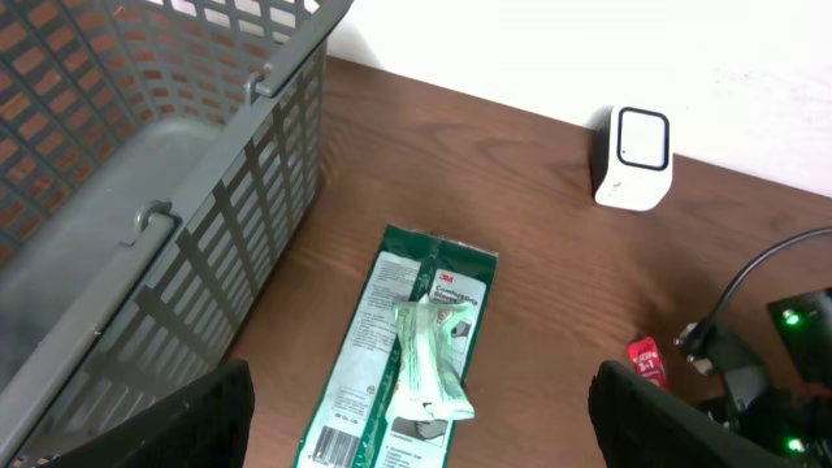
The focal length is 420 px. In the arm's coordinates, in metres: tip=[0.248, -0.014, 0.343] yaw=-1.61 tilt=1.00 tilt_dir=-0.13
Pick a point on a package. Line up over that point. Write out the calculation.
Package: at (356, 437)
Going straight down, the gripper lands at: (359, 461)
Offset right in the image ≈ -0.005 m
Offset up in the image ≈ 0.019 m
Image right, in the arm's axes = (cos(yaw), sin(yaw)) = (cos(-1.61), sin(-1.61)) = (-0.039, -0.999)
Image up, in the arm's axes = (-sin(yaw), cos(yaw)) = (0.999, -0.039)
Move = offset right × image right + offset up × image up = -0.005 × (-0.039, -0.999) + 0.019 × (0.999, -0.039) = (0.019, 0.004) m
New position = tip + move = (0.248, -0.014) + (0.019, 0.004) = (0.267, -0.010) m
Length of the move = √(0.019² + 0.004²) = 0.019 m
Lined up before the move (within 0.02 m)? 0.019 < 0.02, so yes
